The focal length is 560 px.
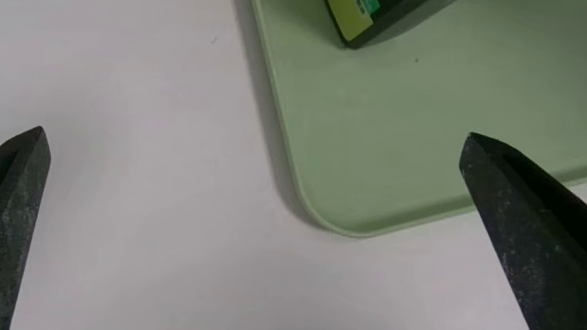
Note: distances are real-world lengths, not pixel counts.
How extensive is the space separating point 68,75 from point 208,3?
0.273 ft

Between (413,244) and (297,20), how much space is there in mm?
136

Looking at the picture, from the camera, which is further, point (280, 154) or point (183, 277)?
point (280, 154)

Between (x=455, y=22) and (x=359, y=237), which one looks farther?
(x=455, y=22)

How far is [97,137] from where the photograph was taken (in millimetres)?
268

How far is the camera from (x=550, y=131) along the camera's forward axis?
0.342 meters

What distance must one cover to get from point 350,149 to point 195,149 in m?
0.083

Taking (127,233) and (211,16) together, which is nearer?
(127,233)

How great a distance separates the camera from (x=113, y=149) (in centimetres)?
27.0

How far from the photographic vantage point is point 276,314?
286 millimetres

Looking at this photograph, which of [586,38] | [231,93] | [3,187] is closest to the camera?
[3,187]

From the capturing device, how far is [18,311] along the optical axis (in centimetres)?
24.9

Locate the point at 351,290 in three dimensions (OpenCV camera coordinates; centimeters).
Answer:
(2.9, 6.6, 29.9)

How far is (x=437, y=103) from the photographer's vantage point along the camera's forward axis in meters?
0.323

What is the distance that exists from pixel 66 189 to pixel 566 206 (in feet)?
0.732

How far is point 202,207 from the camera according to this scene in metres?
0.280

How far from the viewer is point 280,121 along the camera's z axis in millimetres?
292

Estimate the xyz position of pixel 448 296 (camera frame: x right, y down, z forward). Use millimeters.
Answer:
(82, 71, 315)

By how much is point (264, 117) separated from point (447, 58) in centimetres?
11.2

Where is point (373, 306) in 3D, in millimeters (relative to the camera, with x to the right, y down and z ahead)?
(40, 75, 302)

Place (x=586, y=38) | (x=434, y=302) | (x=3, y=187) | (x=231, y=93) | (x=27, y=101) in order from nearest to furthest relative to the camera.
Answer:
(x=3, y=187) < (x=27, y=101) < (x=231, y=93) < (x=434, y=302) < (x=586, y=38)

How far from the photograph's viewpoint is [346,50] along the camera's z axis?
310 mm
